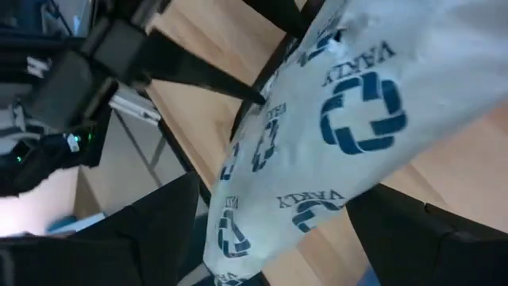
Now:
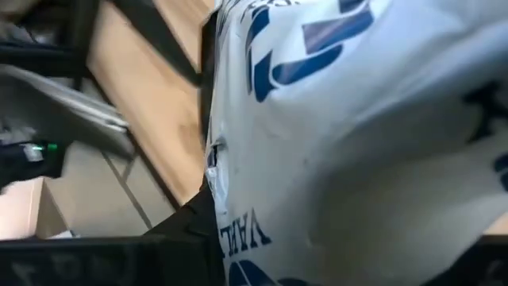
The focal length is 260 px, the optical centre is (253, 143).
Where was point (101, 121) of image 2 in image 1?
[138, 114]
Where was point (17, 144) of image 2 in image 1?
[61, 135]
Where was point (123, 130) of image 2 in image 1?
[157, 124]
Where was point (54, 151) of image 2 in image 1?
[93, 141]
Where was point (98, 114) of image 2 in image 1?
[135, 108]
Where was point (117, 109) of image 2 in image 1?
[152, 103]
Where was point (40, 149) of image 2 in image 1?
[79, 140]
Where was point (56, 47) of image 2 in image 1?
hidden
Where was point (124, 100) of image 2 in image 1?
[159, 94]
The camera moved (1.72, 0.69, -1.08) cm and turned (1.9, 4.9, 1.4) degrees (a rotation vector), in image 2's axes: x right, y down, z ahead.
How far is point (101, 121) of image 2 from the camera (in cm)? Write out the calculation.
Same point in image 1: (138, 114)
Lens distortion: small
Corrected for the turn = (138, 114) rotated by (-1.9, -4.9, -1.4) degrees = (110, 125)
Disparity in x = 110 - 101 = 9 px, too small to triangulate
Depth ≈ 33.7 cm
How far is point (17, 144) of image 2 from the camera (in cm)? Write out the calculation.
Same point in image 1: (61, 135)
Lens distortion: small
Corrected for the turn = (61, 135) rotated by (-1.9, -4.9, -1.4) degrees = (24, 149)
Disparity in x = 24 - 17 = 7 px, too small to triangulate
Depth ≈ 43.6 cm
